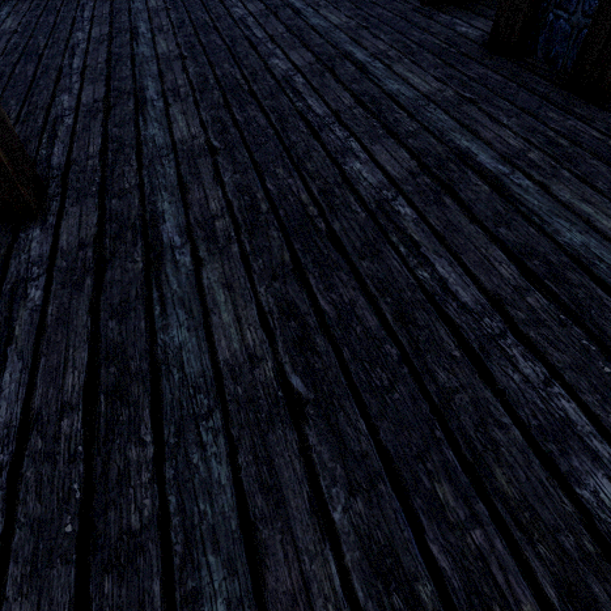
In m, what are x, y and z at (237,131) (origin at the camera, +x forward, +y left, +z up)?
(3.01, 0.52, 1.31)

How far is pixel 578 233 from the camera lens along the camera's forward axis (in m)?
2.22

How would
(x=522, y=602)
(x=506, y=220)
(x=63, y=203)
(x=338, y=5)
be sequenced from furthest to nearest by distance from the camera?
(x=338, y=5) > (x=63, y=203) > (x=506, y=220) > (x=522, y=602)

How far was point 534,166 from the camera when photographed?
2.62 meters

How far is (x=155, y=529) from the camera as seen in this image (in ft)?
4.45

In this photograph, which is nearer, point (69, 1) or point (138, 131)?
point (138, 131)

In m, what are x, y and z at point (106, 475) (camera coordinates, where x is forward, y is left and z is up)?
(1.46, 0.70, -0.59)

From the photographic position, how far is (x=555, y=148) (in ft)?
9.01

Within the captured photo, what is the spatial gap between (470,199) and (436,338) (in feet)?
3.37

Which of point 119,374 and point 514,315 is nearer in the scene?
point 119,374

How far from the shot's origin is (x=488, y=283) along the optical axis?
2016mm

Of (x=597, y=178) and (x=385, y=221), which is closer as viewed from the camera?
(x=385, y=221)

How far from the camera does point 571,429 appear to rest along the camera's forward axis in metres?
1.58

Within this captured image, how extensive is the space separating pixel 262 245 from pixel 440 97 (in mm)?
2122

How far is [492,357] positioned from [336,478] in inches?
31.3

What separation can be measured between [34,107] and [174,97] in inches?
49.7

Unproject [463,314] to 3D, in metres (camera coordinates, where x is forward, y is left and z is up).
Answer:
(1.90, -0.68, -0.03)

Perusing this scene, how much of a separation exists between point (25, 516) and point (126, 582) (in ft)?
1.40

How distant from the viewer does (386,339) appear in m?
1.82

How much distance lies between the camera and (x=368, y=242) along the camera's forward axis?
2.20 m

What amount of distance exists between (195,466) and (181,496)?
10cm

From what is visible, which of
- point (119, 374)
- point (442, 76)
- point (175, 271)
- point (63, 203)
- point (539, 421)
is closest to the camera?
point (539, 421)

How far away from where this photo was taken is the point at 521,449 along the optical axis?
60.4 inches
